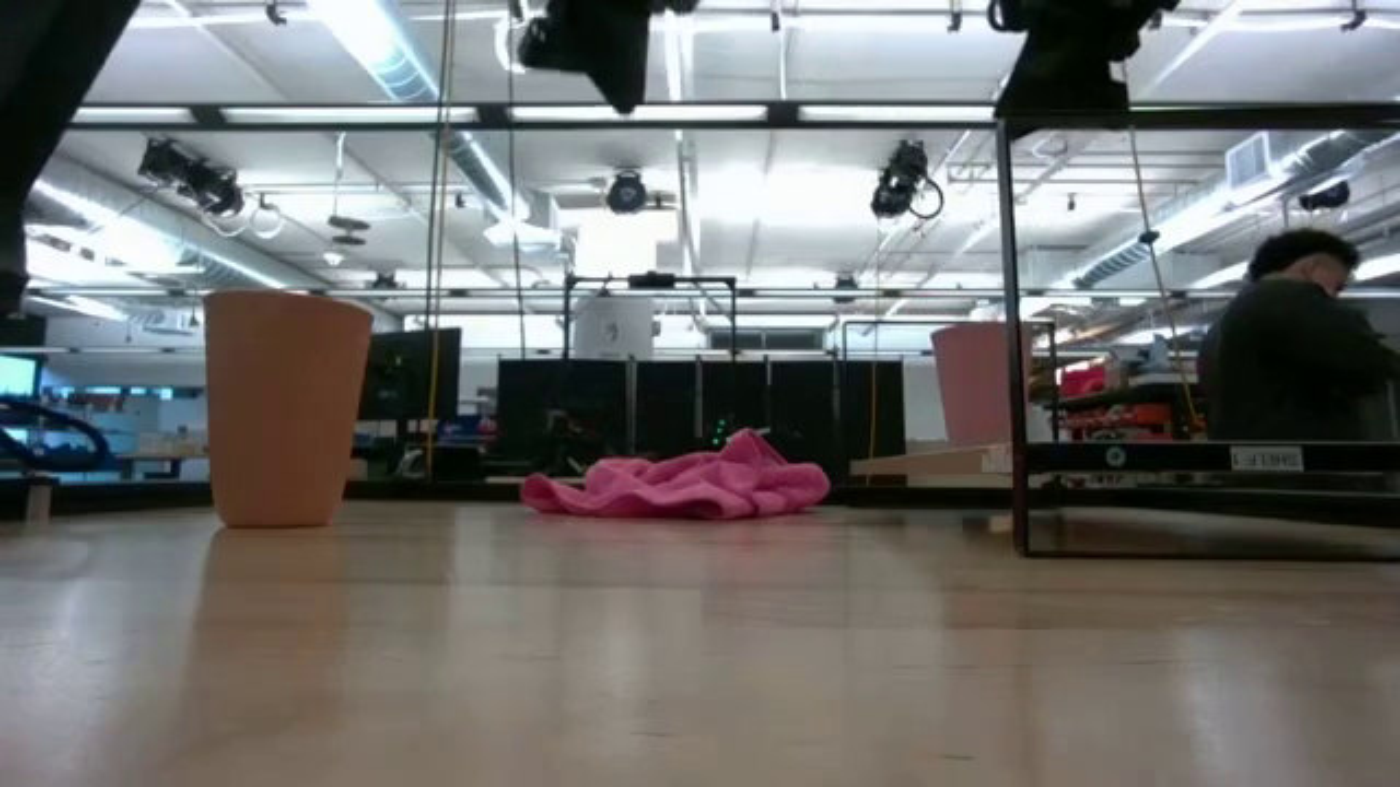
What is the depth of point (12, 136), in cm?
38.3
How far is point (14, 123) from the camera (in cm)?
38.1
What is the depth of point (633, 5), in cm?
41.7
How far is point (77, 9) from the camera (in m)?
0.388
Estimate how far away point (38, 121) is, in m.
0.393
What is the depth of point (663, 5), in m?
0.500
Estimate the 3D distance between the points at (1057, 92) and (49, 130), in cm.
64.6
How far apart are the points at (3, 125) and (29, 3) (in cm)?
6.7
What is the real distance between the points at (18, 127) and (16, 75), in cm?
2.7
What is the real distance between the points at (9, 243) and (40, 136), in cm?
6.3
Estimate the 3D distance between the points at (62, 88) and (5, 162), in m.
0.051
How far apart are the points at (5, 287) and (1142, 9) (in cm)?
72.5
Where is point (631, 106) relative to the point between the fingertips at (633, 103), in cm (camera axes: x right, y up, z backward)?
-0.2, 0.1, -0.6
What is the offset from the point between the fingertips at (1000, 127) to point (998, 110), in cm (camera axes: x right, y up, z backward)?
-0.7, 0.8, 1.3
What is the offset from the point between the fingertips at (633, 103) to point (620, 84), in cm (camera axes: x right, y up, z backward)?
-0.8, 1.4, -0.5
